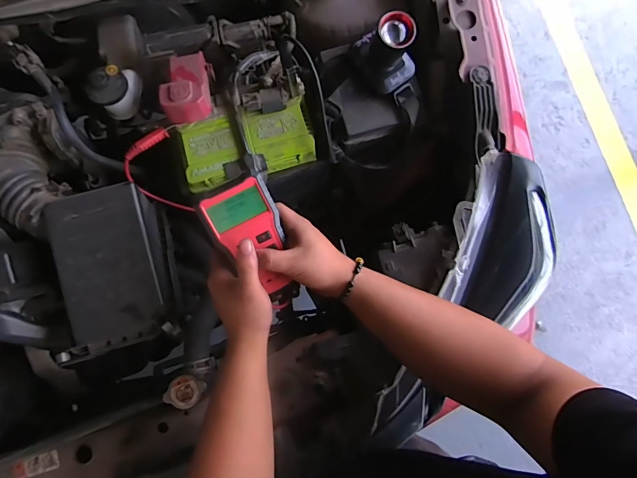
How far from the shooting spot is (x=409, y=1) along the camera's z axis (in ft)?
1.84

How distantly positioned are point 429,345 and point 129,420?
1.385 feet

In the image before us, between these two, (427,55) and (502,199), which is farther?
(427,55)

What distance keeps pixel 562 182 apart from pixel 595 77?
19.44 inches

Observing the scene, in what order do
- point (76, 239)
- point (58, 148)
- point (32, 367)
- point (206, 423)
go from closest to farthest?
point (206, 423) < point (76, 239) < point (58, 148) < point (32, 367)

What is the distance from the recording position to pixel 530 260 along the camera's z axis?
52.4cm

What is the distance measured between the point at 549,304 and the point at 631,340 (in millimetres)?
307

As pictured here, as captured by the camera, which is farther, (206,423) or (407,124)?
(407,124)

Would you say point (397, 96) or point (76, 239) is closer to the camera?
point (76, 239)

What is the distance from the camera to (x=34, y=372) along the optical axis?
0.67 metres

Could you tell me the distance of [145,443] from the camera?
1.752ft

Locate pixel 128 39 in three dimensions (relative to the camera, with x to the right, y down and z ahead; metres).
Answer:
(-0.296, -0.311, 0.591)

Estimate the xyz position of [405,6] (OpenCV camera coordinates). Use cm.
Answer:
(12.6, -33.9, 56.7)

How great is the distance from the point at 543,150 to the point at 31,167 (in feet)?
5.71

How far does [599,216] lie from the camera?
1.54 metres

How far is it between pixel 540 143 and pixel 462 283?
141.6cm

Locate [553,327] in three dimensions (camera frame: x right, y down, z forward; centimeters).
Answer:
(86.6, 32.7, 145.3)

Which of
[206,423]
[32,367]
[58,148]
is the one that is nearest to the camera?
[206,423]

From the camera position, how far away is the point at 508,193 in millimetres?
522

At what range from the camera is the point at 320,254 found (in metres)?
0.44

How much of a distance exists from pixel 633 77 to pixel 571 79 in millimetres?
214

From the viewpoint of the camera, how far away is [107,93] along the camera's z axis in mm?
512

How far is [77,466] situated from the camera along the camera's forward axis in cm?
53.2
